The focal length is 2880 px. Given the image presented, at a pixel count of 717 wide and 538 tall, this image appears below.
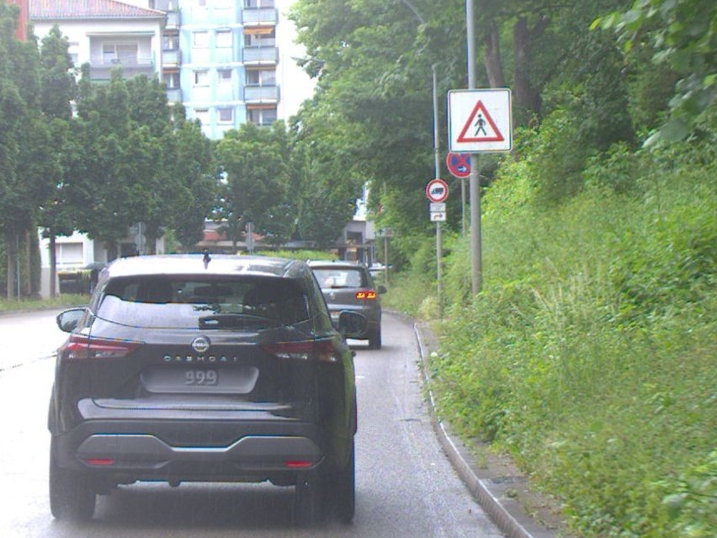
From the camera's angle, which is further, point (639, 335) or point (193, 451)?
point (639, 335)

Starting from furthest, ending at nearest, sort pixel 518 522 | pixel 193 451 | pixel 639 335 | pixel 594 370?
pixel 639 335 → pixel 594 370 → pixel 518 522 → pixel 193 451

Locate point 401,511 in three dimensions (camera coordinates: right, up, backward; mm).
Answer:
(277, -1529, -18335)

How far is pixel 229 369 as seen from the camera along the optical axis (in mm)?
15981

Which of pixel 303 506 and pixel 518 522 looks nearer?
pixel 303 506

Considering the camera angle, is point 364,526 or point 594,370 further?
point 594,370

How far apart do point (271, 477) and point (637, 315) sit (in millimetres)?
8068

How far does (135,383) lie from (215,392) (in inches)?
17.4

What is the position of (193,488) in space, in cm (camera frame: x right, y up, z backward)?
(-92, -123, -1615)

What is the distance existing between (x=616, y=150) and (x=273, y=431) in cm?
2636

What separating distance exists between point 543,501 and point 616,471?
82.0 inches

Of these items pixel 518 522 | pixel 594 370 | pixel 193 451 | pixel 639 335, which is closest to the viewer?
pixel 193 451

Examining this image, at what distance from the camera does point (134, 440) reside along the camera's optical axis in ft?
52.4

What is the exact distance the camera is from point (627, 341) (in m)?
20.6

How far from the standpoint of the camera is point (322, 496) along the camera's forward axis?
16124 mm

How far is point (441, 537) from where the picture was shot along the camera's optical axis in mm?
16359

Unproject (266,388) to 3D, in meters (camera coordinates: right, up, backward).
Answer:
(-0.51, -0.66, -15.96)

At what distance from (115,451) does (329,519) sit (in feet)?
4.09

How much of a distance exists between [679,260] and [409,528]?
7529 mm

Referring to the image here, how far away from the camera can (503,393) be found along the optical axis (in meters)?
24.3

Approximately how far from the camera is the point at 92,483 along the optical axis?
16.1 m

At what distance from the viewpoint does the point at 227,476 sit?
16.0 m

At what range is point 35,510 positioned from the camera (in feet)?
58.6
